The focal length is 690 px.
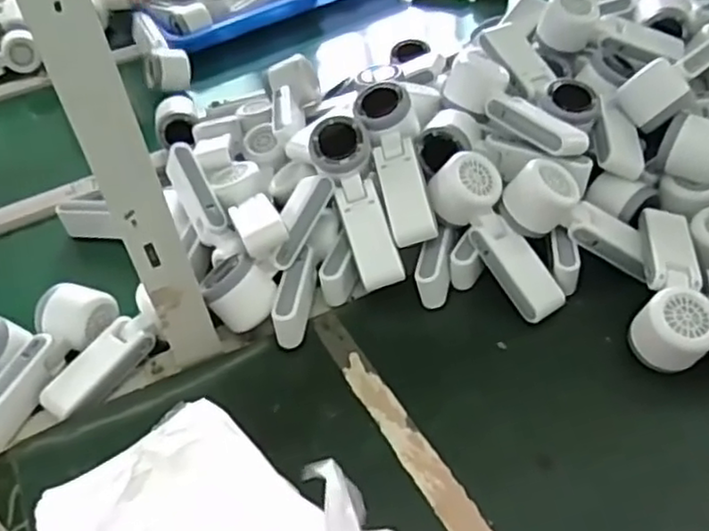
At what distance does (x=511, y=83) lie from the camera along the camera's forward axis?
2.402 ft

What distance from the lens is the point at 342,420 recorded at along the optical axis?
0.57m

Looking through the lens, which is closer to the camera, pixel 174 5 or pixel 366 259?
pixel 366 259

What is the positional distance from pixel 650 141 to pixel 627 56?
4.81 inches

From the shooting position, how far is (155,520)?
1.547 feet

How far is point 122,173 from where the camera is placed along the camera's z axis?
0.48 meters

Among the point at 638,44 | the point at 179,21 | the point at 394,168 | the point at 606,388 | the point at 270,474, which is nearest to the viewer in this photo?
the point at 270,474

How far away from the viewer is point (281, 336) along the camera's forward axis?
24.37 inches

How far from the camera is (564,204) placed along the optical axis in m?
0.62

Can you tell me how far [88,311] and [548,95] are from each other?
49.0 cm

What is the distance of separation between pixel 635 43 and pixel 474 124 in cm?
23.1

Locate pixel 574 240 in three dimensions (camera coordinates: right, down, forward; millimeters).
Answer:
(205, -24, 642)

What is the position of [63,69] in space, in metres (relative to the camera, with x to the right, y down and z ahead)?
(-0.176, -0.119, 0.420)

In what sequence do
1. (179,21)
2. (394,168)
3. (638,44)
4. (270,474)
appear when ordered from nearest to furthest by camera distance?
1. (270,474)
2. (394,168)
3. (638,44)
4. (179,21)

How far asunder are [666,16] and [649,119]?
18.1cm

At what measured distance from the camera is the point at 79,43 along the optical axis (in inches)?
16.49

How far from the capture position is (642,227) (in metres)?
0.65

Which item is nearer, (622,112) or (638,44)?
(622,112)

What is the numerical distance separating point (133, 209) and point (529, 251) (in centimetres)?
35.2

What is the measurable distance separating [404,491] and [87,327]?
0.33m

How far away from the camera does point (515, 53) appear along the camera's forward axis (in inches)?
28.94

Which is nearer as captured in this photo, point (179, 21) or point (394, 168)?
point (394, 168)

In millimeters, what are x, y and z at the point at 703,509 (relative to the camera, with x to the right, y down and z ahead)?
(254, 178, 501)
